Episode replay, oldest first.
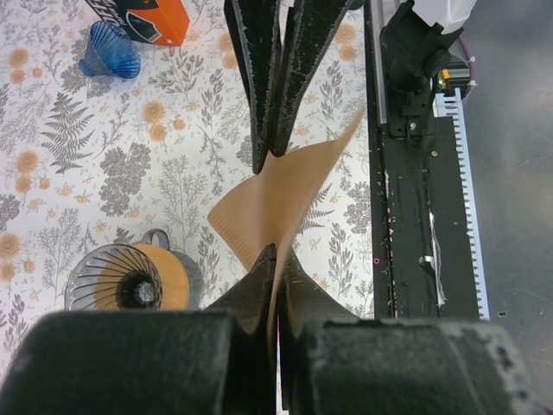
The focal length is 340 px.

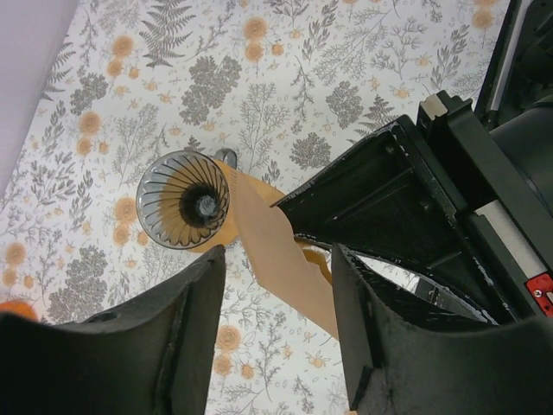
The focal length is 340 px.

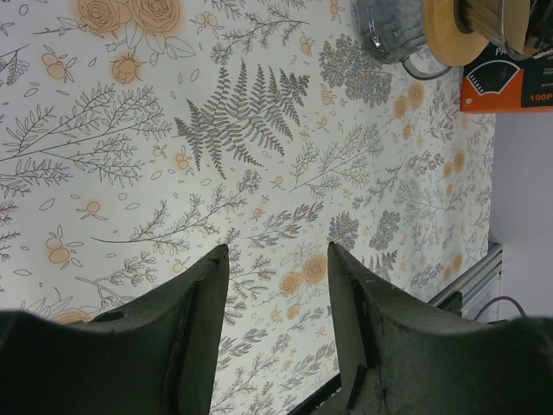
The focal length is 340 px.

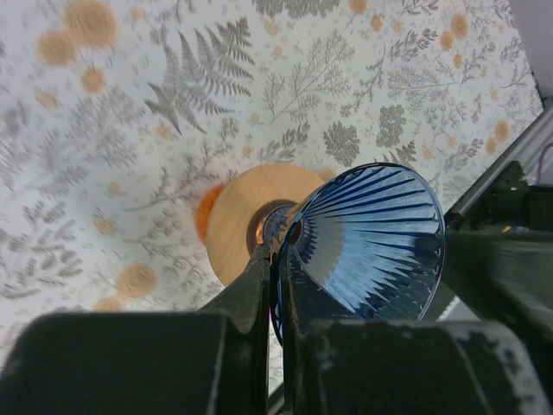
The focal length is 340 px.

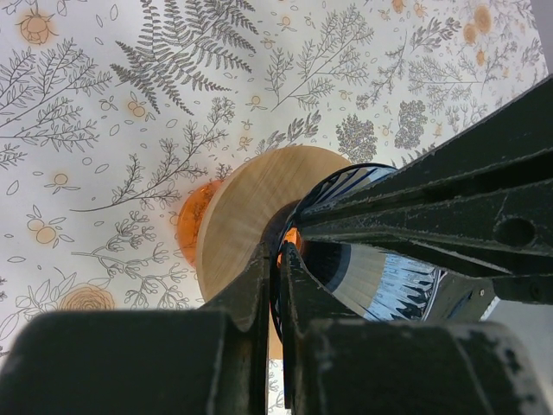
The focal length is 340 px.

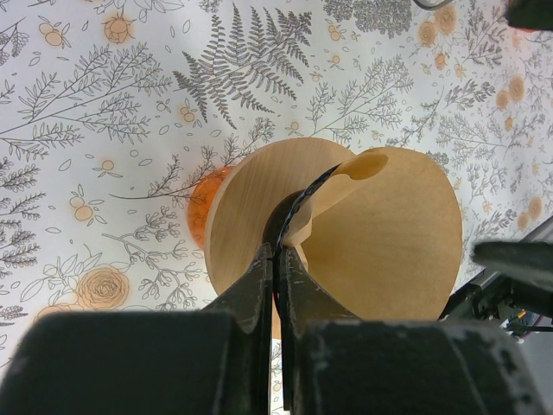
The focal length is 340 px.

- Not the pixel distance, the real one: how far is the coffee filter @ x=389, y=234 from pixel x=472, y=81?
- Approximately 0.404 meters.
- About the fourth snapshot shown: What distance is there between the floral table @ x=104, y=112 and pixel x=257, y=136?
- Approximately 0.166 meters.
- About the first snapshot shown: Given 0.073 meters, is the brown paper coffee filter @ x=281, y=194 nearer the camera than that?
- Nope.
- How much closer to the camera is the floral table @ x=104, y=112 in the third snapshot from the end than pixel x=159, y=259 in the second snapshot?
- 0.201 meters.
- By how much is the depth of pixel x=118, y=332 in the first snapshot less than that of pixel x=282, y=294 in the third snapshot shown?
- 0.361 meters.
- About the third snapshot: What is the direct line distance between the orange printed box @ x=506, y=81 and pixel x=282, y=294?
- Approximately 0.455 meters.
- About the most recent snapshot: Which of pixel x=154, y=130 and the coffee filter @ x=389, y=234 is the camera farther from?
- Pixel x=154, y=130.
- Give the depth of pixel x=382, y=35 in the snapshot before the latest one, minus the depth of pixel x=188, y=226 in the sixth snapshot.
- 0.089 meters.
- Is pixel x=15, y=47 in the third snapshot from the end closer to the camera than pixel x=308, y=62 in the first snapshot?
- Nope.
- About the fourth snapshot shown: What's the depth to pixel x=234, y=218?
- Approximately 0.259 meters.
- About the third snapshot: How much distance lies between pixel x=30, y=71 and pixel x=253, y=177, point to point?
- Approximately 0.192 meters.
